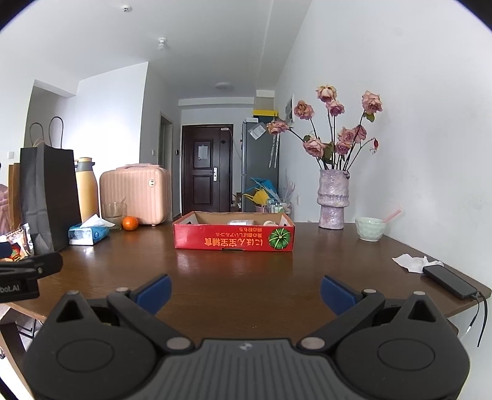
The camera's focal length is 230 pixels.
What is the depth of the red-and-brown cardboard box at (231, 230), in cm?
62.0
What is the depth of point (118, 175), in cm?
81.9
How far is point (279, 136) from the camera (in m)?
3.34
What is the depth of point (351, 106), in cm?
102.3
